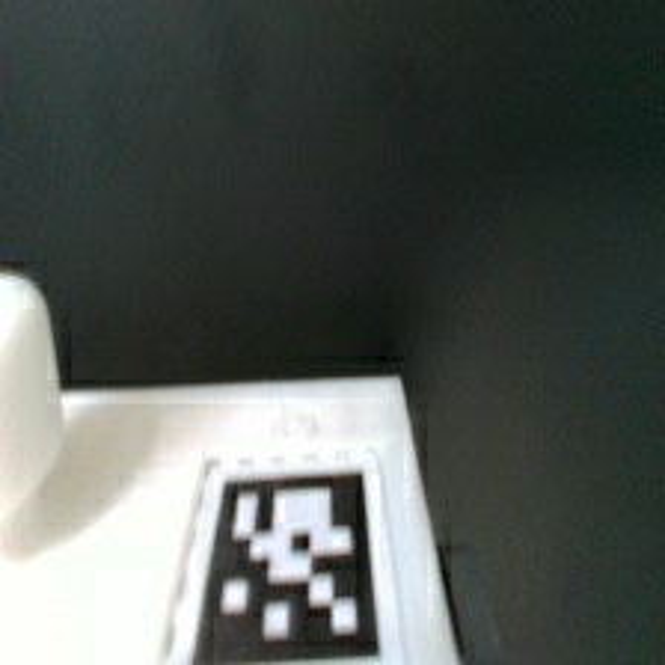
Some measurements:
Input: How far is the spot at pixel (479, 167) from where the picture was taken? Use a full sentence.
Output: The camera is separated from the spot at pixel (479, 167) by 9.3 cm.
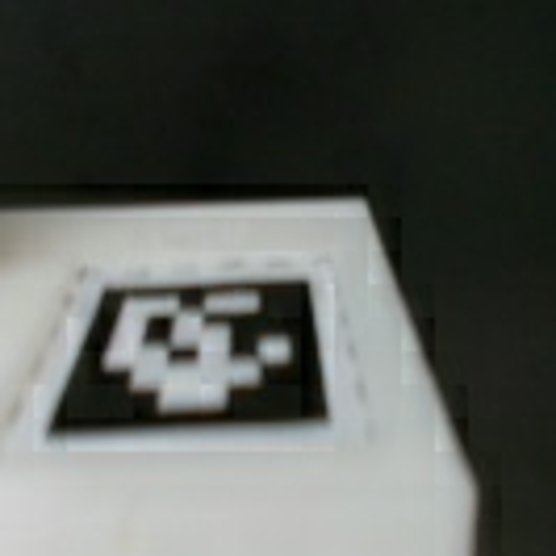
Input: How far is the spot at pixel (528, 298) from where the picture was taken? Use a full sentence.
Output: The camera is separated from the spot at pixel (528, 298) by 13.3 cm.
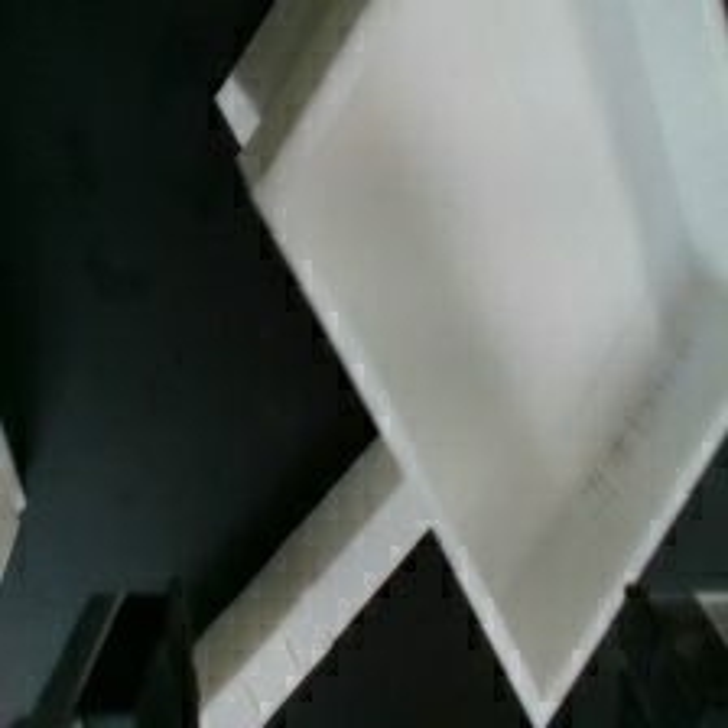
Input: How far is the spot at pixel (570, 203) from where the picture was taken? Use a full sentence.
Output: The camera is separated from the spot at pixel (570, 203) by 14.4 cm.
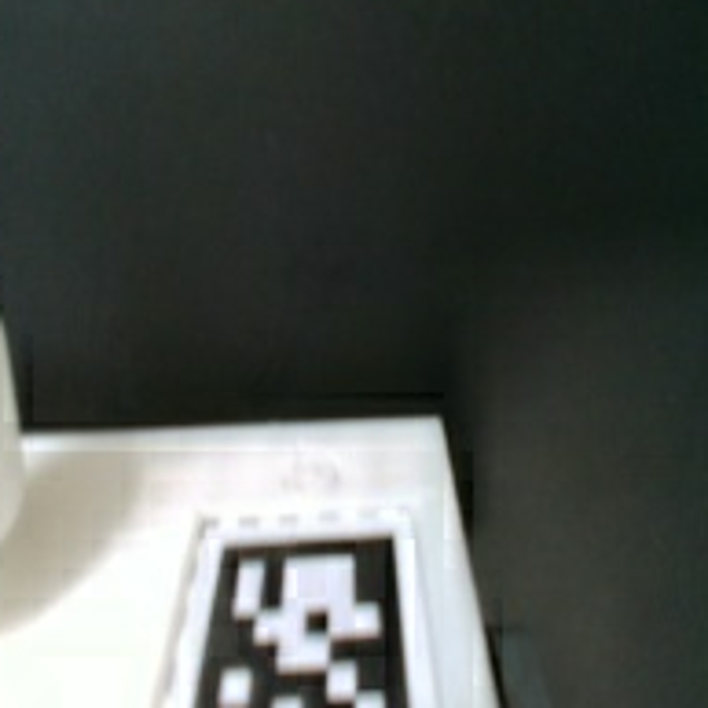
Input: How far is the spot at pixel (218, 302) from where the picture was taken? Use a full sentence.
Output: The camera is separated from the spot at pixel (218, 302) by 8.8 cm.
